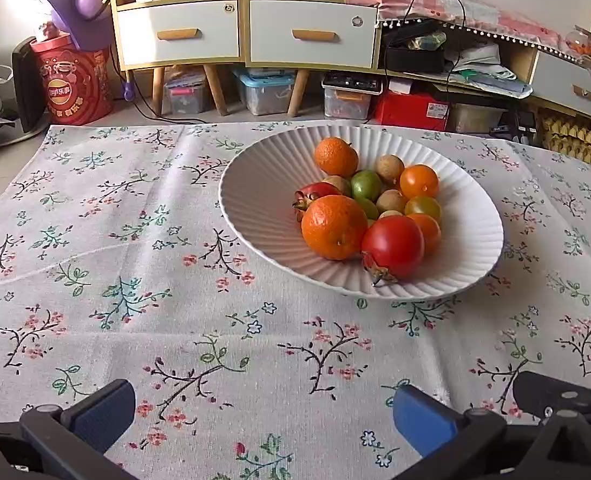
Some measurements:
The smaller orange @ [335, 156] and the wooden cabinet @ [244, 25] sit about ninety-three centimetres from each other.
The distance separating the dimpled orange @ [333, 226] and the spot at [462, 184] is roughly fifteen centimetres.
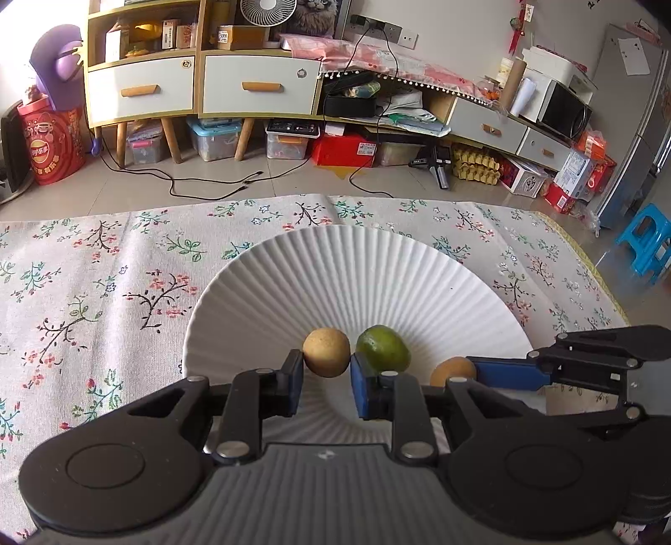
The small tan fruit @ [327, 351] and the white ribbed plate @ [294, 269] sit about seven centimetres from each other.
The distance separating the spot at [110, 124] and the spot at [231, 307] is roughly one hundred two centimetres.
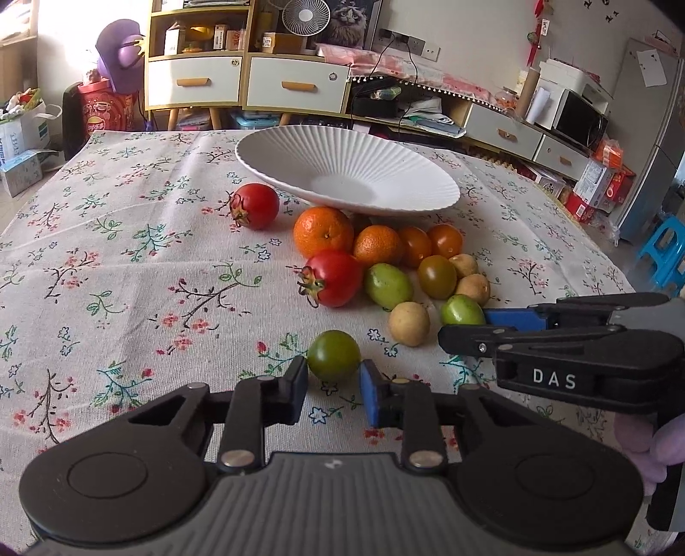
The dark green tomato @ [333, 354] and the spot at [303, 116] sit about one hundred twenty-one centimetres from each other.
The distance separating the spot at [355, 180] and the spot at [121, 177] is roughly twenty-six centimetres.
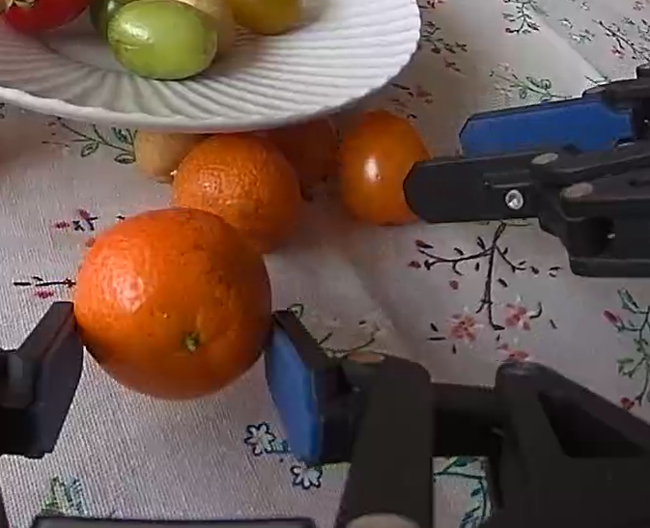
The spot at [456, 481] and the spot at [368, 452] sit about twelve centimetres from each other.
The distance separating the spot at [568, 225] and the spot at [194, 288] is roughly eight centimetres.
